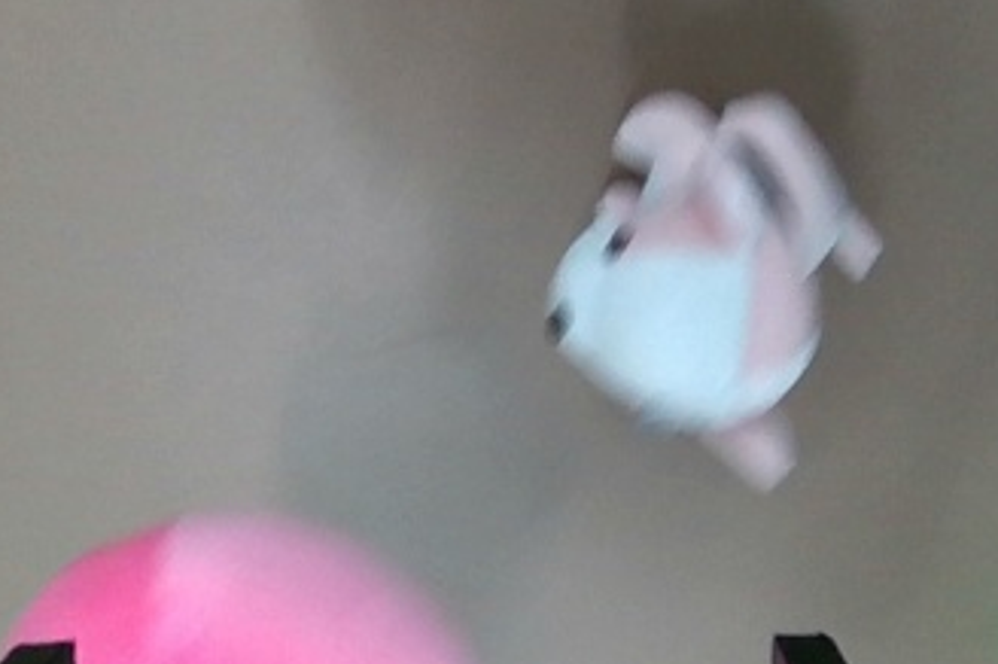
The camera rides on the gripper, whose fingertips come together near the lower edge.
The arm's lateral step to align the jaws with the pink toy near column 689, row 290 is 0.091 m right.
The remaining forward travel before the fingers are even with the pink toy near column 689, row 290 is 0.325 m.
